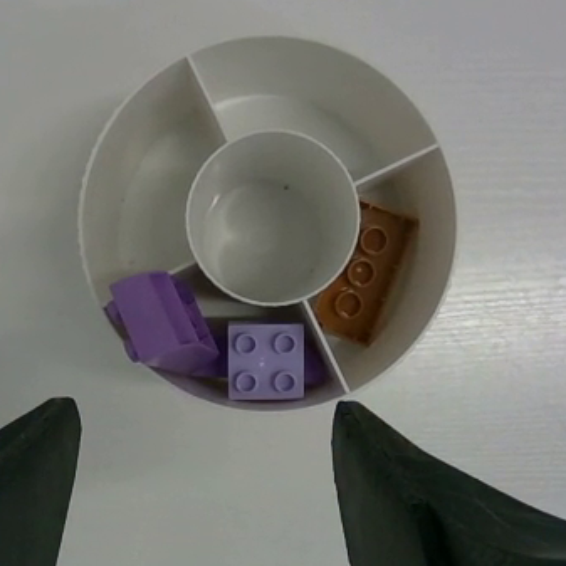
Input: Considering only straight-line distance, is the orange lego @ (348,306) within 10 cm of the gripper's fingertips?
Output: No
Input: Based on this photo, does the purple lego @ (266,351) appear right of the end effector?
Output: Yes
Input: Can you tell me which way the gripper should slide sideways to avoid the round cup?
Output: Left
